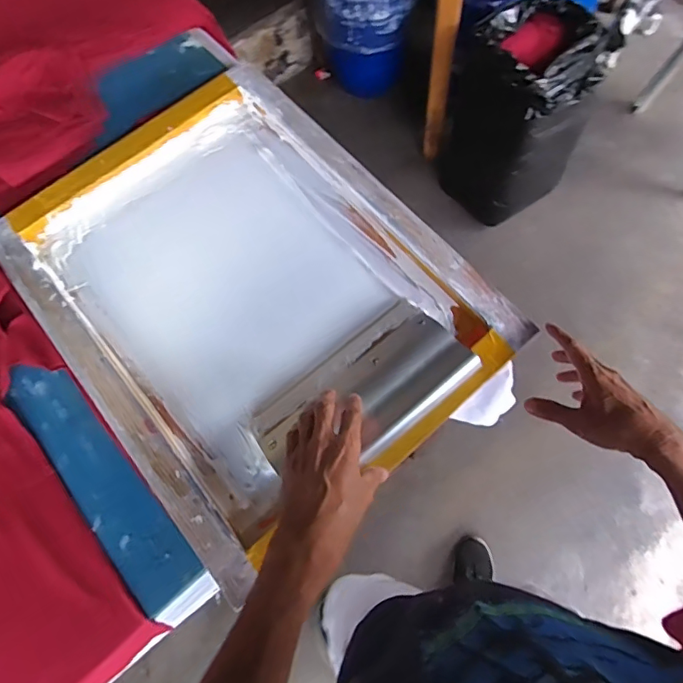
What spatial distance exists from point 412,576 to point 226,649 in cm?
107.9

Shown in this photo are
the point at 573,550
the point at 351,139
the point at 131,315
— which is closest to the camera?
the point at 131,315

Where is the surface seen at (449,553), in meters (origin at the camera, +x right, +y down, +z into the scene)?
(0.299, 0.582, 1.360)

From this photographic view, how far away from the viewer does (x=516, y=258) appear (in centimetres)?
174.7

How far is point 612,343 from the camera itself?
156.3cm

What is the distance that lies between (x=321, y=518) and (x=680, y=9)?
2.601 m

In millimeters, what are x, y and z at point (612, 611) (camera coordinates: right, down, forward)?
(717, 712, 1286)

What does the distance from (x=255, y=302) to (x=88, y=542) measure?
343 millimetres

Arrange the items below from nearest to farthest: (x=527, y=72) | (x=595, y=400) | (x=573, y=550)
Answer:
(x=595, y=400), (x=527, y=72), (x=573, y=550)

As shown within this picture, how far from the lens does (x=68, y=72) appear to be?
0.776 m

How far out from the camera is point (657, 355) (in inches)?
60.26

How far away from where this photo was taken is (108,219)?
737 millimetres

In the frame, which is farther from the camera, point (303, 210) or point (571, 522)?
point (571, 522)

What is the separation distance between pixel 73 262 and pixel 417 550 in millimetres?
1117

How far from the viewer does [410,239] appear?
638mm

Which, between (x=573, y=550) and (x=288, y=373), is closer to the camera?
(x=288, y=373)

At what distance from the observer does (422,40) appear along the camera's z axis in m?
1.631

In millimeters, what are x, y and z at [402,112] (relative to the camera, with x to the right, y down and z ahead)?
(232, -868, 1845)

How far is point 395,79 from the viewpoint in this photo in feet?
5.853

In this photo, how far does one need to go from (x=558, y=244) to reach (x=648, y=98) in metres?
0.652

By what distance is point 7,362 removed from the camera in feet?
2.153

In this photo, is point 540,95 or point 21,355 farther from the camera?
point 540,95

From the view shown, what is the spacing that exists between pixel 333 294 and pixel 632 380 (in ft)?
4.262
